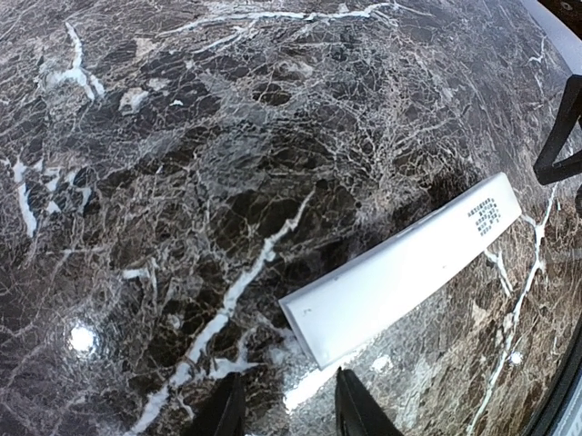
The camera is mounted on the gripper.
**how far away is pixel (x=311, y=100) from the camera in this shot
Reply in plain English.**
Somewhere near 6.2 inches.

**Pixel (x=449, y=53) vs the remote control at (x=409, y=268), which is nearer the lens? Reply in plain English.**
Pretty sure it's the remote control at (x=409, y=268).

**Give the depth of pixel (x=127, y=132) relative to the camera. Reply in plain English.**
Approximately 5.0 inches.

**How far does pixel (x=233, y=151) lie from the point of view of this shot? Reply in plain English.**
The depth is 5.5 inches.

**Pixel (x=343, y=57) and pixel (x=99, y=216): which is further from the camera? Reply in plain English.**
Pixel (x=343, y=57) lies farther out.

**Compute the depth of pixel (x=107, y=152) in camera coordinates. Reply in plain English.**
4.9 inches or so.

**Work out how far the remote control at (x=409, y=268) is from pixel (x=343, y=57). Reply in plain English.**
Just about 5.1 inches.

